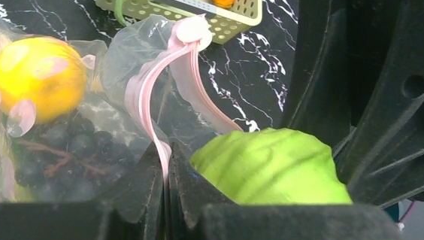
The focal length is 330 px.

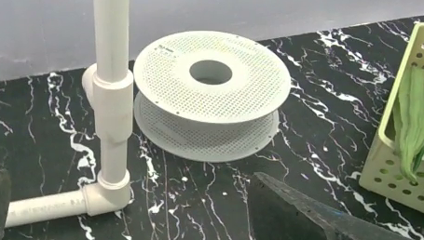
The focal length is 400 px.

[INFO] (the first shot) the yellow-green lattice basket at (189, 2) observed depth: 37.1 centimetres
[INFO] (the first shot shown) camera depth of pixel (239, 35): 51.0 centimetres
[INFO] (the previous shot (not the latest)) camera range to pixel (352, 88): 19.7 centimetres
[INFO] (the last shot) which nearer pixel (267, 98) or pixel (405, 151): pixel (405, 151)
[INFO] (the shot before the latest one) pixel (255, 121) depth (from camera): 48.4 centimetres
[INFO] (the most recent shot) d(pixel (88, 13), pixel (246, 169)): 31.5 centimetres
